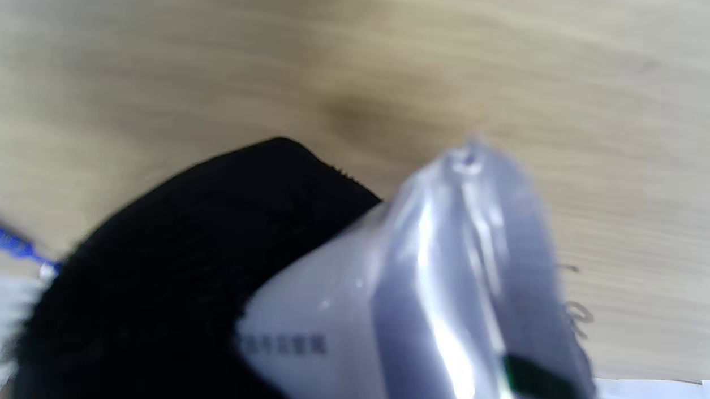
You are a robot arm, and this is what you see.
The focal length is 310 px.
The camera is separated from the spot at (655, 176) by 3.0 inches.
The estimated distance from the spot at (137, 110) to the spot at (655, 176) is 5.2 inches.
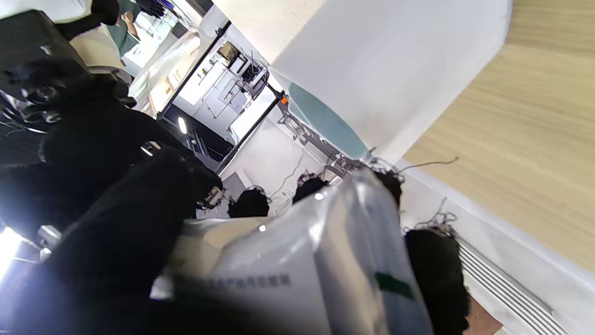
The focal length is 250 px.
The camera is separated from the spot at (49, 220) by 6.0 inches.
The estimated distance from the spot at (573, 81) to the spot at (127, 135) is 11.0 inches.
